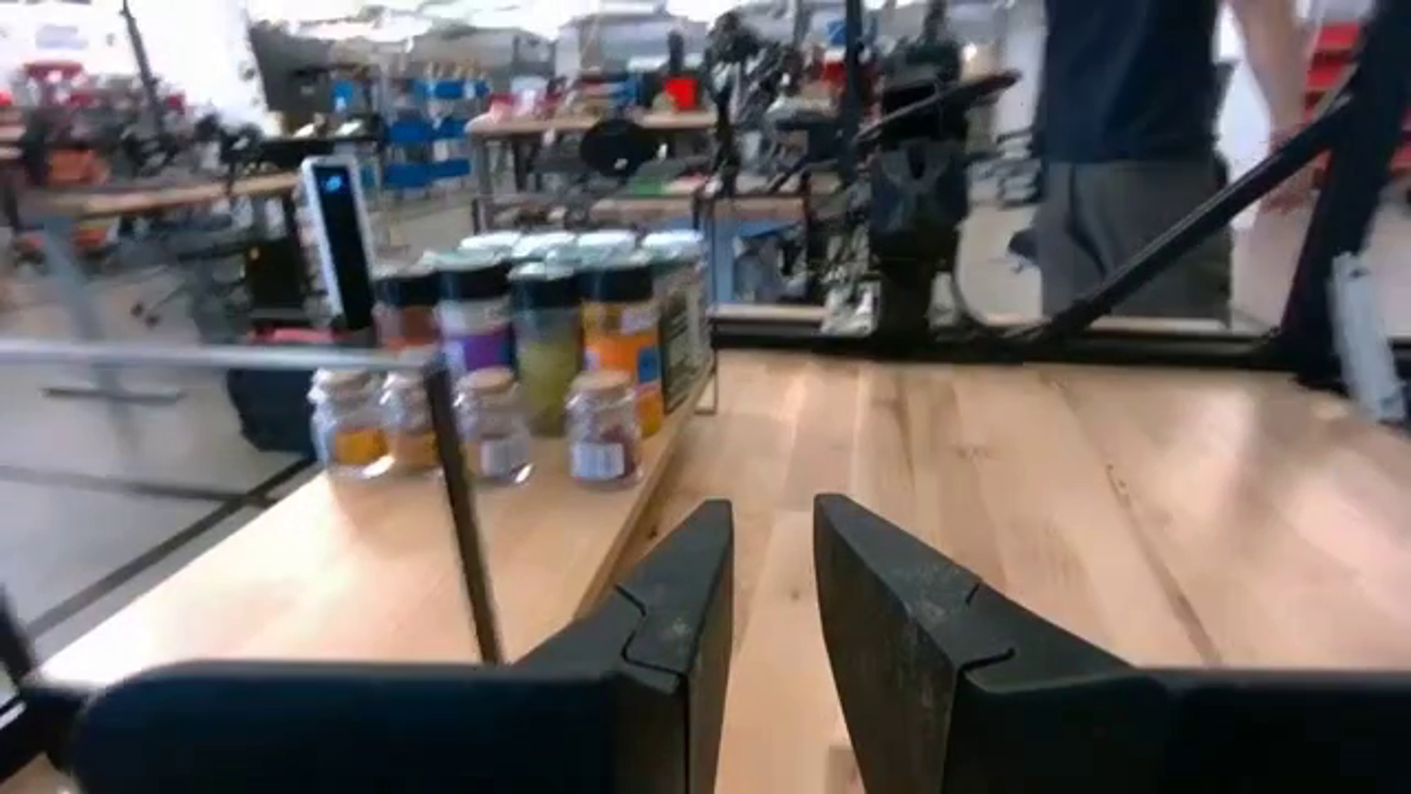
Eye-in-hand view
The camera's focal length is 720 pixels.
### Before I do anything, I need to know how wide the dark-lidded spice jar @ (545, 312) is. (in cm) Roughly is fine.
4 cm

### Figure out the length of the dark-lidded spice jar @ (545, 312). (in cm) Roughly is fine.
11 cm

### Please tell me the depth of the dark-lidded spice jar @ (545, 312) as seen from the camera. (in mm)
432 mm

